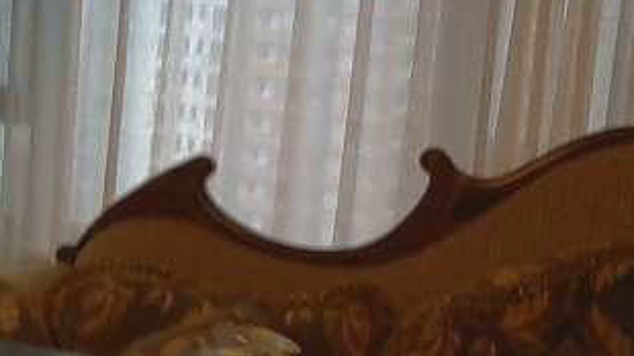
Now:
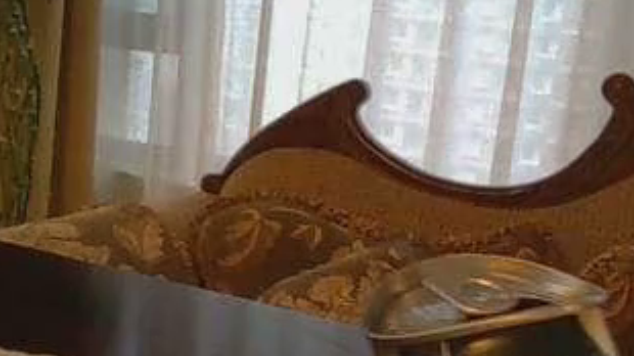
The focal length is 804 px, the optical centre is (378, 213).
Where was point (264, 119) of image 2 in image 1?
[117, 189]
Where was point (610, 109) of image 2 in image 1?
[428, 179]
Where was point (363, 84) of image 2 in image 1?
[209, 160]
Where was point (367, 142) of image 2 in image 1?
[214, 212]
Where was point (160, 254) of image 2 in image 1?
[17, 324]
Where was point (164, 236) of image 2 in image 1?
[20, 306]
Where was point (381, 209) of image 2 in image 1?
[228, 274]
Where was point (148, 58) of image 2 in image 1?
out of view
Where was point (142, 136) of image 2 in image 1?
out of view
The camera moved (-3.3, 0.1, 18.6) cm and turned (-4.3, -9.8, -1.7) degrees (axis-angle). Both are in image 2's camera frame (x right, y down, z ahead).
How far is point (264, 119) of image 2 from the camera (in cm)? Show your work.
Same point in image 1: (117, 189)
Lens distortion: small
Without the rotation = (117, 189) rotated by (4.3, 9.8, 1.7) degrees = (263, 125)
Shift in y = 125 - 119 = 6 px, too small to triangulate
Depth by eye ≈ 243.8 cm
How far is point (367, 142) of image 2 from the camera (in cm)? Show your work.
Same point in image 1: (214, 212)
Lens distortion: small
Without the rotation = (214, 212) rotated by (4.3, 9.8, 1.7) degrees = (354, 149)
Shift in x = 354 - 367 = -13 px
Pixels from centre = 354 - 378 = -24 px
Depth = (focal length × move right - pixels from centre × move ahead) / shift = (804 × (-3.3) - (-24) × 18.6) / (-13) = (-2653.2 - (-446.4)) / (-13) = -2206.8 / (-13) = 169.8 cm
